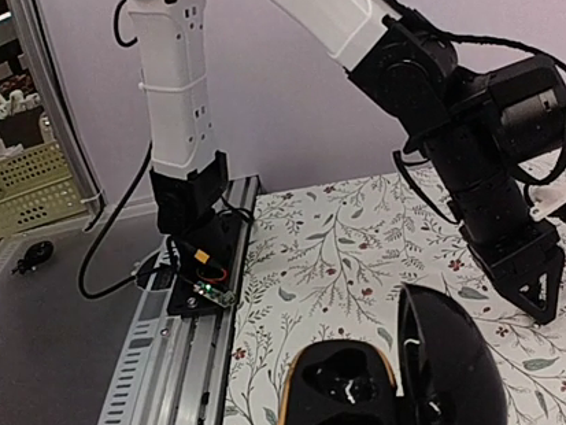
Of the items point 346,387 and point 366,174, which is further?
point 366,174

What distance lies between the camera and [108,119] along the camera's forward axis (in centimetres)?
72.5

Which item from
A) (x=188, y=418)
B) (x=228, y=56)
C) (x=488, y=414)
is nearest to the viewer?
(x=488, y=414)

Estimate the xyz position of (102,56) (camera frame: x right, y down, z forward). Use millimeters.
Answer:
(-285, -242, 668)

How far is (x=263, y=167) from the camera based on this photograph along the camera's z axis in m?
0.774

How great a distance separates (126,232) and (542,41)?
72.3 cm

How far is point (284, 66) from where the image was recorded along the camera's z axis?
679 mm

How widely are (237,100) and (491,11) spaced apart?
411 mm

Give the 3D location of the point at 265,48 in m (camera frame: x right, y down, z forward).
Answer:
(-0.030, -0.242, 0.664)

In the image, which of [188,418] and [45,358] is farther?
[45,358]

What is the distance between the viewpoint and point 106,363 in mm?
478

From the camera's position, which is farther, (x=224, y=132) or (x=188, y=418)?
(x=224, y=132)

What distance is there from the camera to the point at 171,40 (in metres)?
0.401

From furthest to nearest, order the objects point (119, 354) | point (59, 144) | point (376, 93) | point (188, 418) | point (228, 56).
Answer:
point (59, 144), point (228, 56), point (119, 354), point (188, 418), point (376, 93)

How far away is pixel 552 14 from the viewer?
59.5 centimetres

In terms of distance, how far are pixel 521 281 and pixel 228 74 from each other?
0.518 m

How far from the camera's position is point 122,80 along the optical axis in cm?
68.8

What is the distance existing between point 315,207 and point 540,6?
0.468 m

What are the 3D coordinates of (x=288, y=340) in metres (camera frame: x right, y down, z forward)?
(0.004, 0.127, 0.454)

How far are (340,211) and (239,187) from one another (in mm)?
203

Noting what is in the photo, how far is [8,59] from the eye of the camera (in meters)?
0.757

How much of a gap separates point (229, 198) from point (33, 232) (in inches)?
15.98

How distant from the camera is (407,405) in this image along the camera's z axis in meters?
0.083
